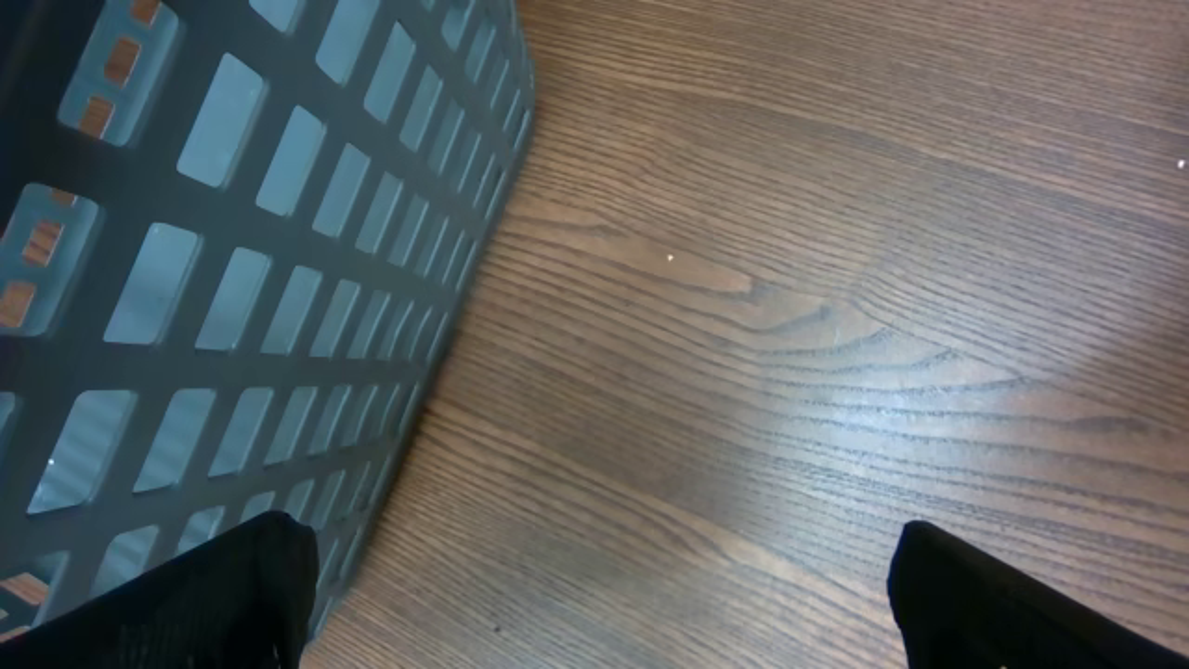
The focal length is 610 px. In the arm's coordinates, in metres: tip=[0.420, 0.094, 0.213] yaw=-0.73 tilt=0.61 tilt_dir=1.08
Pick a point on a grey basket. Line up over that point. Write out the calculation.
Grey basket: at (262, 147)
Where the gripper would land: (661, 457)
Gap right in the image ≈ -0.080 m
Gap up in the image ≈ 0.081 m
Image right, in the arm's axes = (cos(yaw), sin(yaw)) = (cos(-0.73), sin(-0.73)) = (0.745, -0.667)
Image up, in the arm's axes = (-sin(yaw), cos(yaw)) = (0.667, 0.745)
Move = gap right × image right + gap up × image up = -0.080 × (0.745, -0.667) + 0.081 × (0.667, 0.745) = (-0.006, 0.114) m
Goal = tip + move = (0.420, 0.094) + (-0.006, 0.114) = (0.414, 0.208) m
Length of the move = √((-0.006)² + 0.114²) = 0.114 m
Lined up before the move (within 0.02 m)? 0.114 ≥ 0.02, so no
